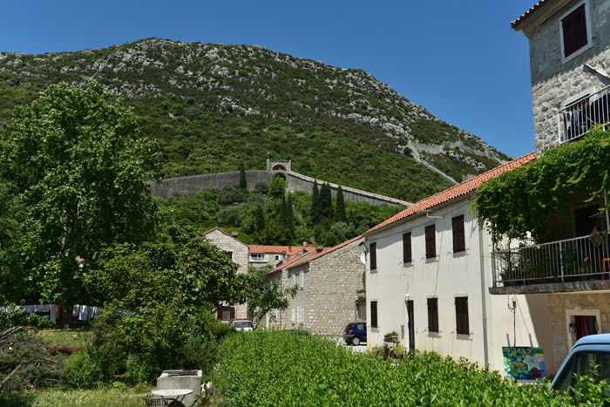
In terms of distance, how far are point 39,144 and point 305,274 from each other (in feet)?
59.8

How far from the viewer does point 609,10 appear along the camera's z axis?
1180cm

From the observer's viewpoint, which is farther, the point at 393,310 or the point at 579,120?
the point at 393,310

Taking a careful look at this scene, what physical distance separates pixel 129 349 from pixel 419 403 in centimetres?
1373

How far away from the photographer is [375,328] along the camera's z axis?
80.0 feet

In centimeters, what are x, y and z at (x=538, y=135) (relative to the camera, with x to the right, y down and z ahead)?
(669, -194, 1426)

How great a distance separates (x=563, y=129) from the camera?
13156mm

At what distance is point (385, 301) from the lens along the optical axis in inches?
922

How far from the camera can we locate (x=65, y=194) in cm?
2384

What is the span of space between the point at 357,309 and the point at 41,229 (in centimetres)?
2041

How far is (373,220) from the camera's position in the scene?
76.9 m

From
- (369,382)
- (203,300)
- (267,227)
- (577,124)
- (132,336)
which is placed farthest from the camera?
(267,227)

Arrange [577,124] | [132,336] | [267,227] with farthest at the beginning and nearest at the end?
[267,227] → [132,336] → [577,124]

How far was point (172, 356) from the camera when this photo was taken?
15.9 m

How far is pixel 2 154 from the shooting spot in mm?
25938

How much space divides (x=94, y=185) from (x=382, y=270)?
14.8 metres

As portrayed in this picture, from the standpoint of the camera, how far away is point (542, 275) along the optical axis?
499 inches

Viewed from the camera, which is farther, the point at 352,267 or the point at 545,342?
the point at 352,267

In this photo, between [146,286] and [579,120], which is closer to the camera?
[579,120]

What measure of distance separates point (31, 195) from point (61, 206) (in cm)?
224

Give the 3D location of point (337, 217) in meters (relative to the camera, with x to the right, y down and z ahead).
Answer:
(5.19, 2.21, 79.25)

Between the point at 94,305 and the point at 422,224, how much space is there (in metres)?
21.5

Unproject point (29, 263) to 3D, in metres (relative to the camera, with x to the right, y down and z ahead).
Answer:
(-13.78, 3.00, 24.92)
